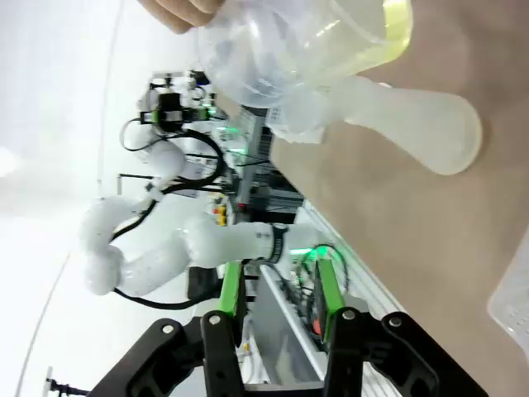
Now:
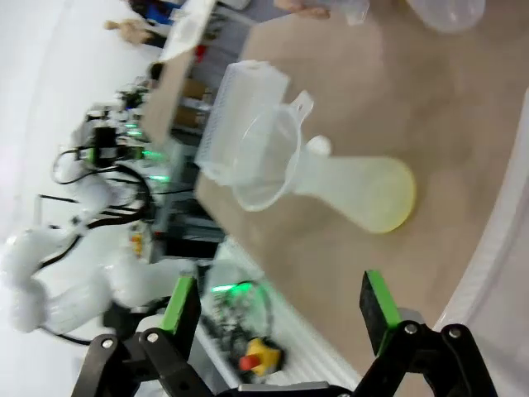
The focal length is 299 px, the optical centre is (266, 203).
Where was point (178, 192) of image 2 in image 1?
[257, 163]
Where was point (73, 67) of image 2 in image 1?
[142, 55]
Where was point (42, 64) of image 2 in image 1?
[110, 57]
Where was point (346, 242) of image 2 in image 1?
[416, 190]
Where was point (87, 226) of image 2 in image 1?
[161, 191]
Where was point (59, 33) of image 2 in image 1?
[122, 26]
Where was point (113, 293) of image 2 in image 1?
[189, 258]
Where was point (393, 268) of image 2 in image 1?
[464, 214]
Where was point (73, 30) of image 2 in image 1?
[135, 21]
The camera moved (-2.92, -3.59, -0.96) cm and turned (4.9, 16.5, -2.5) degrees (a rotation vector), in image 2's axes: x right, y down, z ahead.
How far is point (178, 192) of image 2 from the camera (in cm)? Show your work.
Same point in image 1: (257, 163)
Lens distortion: small
Corrected for the turn = (257, 163) rotated by (-4.9, -16.5, 2.5) degrees = (169, 185)
Disparity in x = 169 − 178 = -9 px, too small to triangulate
Depth ≈ 184.7 cm
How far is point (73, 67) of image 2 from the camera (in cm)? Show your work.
Same point in image 1: (142, 55)
Lens distortion: too large to triangulate
Depth ≈ 307.8 cm
